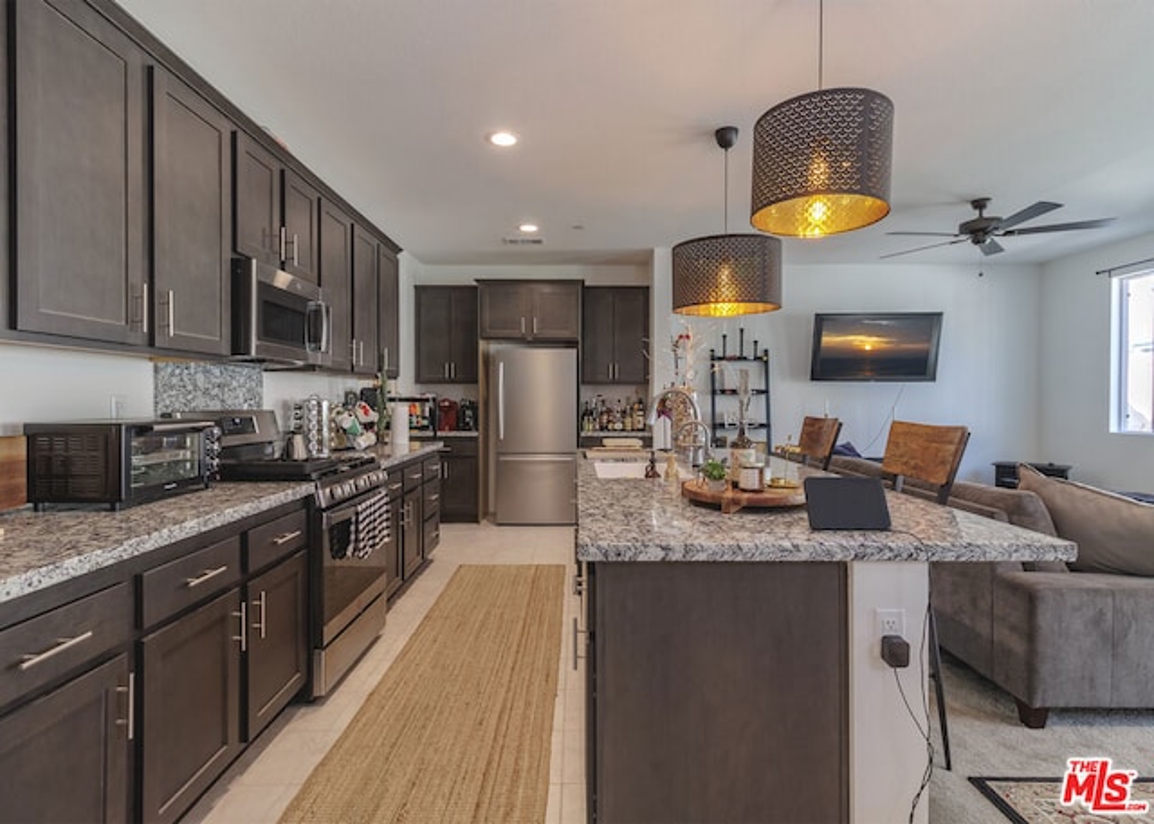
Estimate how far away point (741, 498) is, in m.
1.71
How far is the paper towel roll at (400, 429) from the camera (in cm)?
411.3
